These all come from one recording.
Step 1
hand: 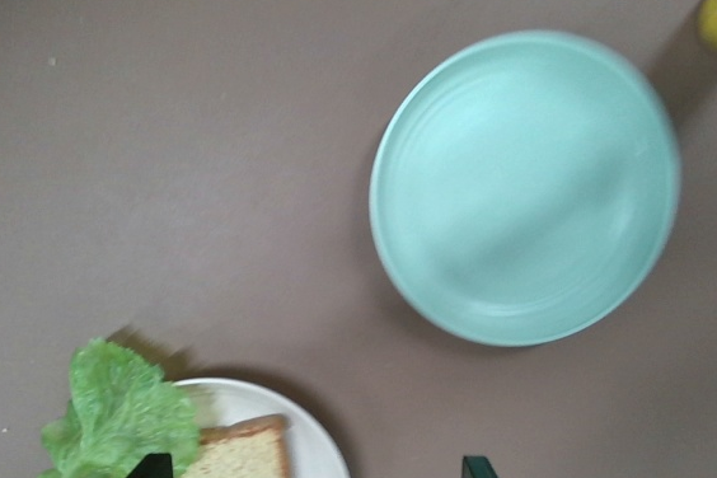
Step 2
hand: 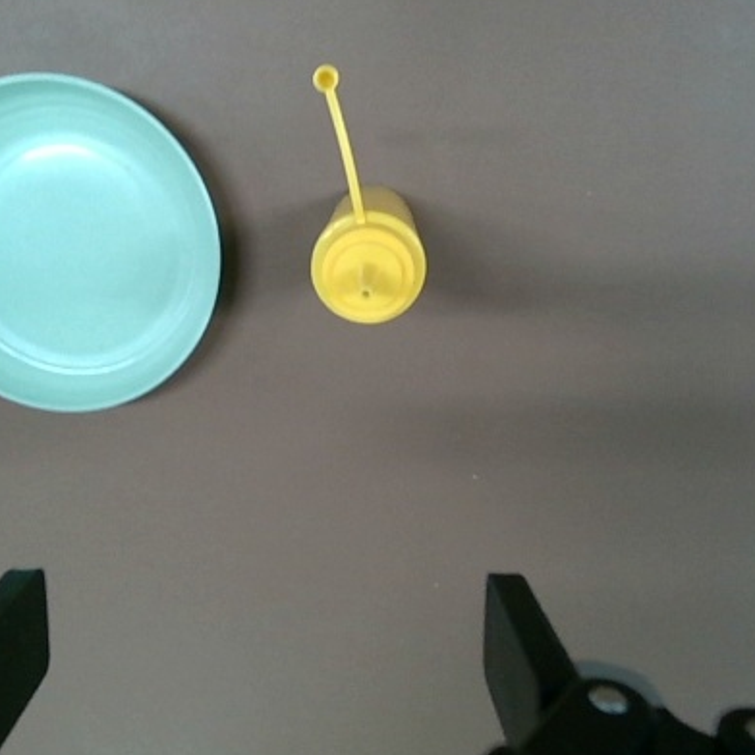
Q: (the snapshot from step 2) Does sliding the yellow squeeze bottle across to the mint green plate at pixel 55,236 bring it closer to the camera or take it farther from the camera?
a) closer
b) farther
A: b
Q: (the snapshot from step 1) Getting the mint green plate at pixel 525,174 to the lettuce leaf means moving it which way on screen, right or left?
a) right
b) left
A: b
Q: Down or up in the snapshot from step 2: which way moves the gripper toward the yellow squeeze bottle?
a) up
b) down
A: a
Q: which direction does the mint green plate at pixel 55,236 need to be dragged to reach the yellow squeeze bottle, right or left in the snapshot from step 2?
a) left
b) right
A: b
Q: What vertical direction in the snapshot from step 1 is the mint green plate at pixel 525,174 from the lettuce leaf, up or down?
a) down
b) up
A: b
